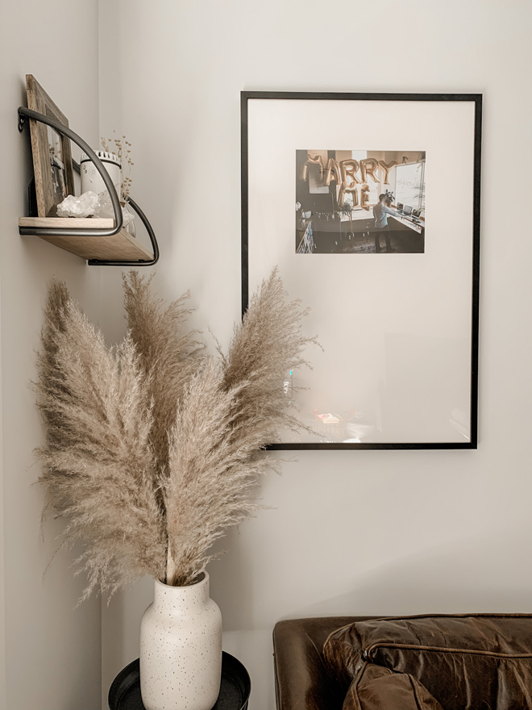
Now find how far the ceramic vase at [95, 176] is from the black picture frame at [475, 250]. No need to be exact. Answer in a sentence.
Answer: The ceramic vase at [95, 176] lies at a distance from the black picture frame at [475, 250] of about 1.1 metres.
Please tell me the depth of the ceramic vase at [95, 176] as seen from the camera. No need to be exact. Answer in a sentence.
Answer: The photo places the ceramic vase at [95, 176] at a depth of 1.4 metres.
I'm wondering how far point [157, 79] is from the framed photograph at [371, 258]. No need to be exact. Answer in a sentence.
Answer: Going straight from the framed photograph at [371, 258] to point [157, 79] covers 0.8 metres.
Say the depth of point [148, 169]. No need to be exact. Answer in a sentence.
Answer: Relative to the camera, point [148, 169] sits at a depth of 1.8 metres.
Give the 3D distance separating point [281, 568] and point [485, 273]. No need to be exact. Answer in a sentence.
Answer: The direct distance between point [281, 568] and point [485, 273] works out to 1.0 metres.
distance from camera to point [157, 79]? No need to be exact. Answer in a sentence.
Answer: Point [157, 79] sits 1.7 metres from the camera.
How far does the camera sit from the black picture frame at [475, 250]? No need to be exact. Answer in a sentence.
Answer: The black picture frame at [475, 250] lies at roughly 1.8 metres from the camera.
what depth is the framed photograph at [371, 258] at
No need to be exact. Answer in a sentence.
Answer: The framed photograph at [371, 258] has a depth from the camera of 1.8 metres.
